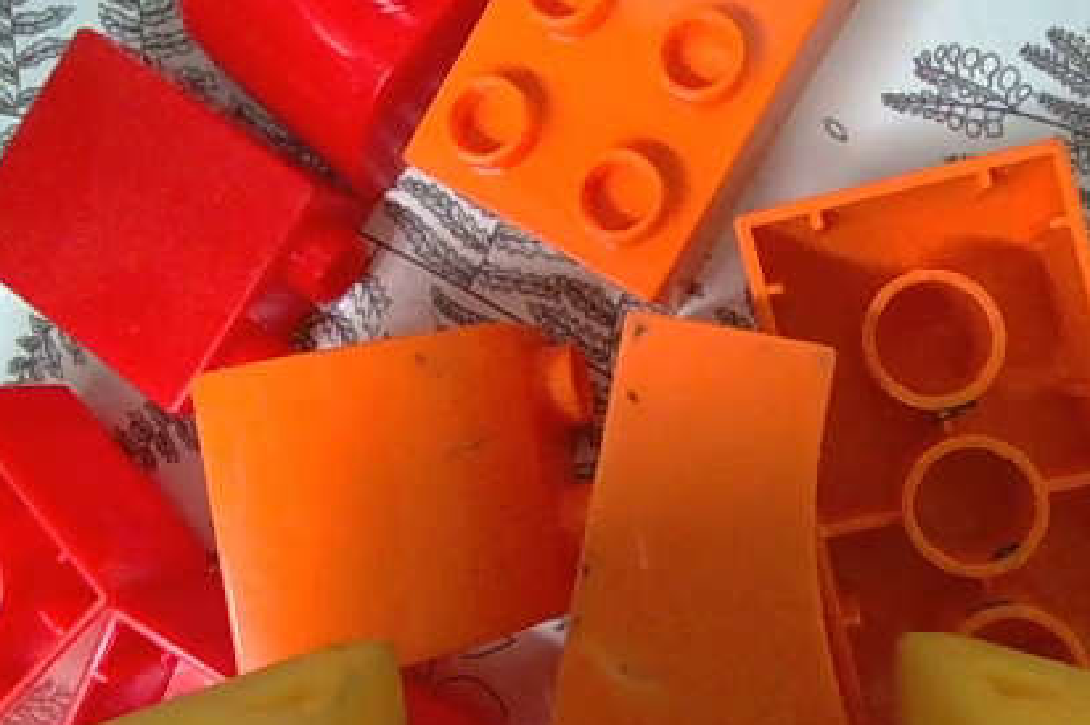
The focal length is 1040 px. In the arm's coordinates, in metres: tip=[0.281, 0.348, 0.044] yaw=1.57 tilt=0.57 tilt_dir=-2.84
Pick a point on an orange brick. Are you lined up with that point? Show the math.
Orange brick: pixel (694, 639)
Where the gripper would land: (648, 686)
Error right in the image ≈ 0.005 m
Error up in the image ≈ 0.005 m
Image right, in the arm's axes = (cos(yaw), sin(yaw)) = (cos(1.57), sin(1.57)) = (0.001, 1.000)
Image up, in the arm's axes = (-sin(yaw), cos(yaw)) = (-1.000, 0.001)
Move = error right × image right + error up × image up = 0.005 × (0.001, 1.000) + 0.005 × (-1.000, 0.001) = (-0.005, 0.005) m
Target = tip + move = (0.281, 0.348) + (-0.005, 0.005) = (0.276, 0.353) m
Distance to move = √((-0.005)² + 0.005²) = 0.007 m
Lined up (within 0.02 m)? 0.007 < 0.02, so yes
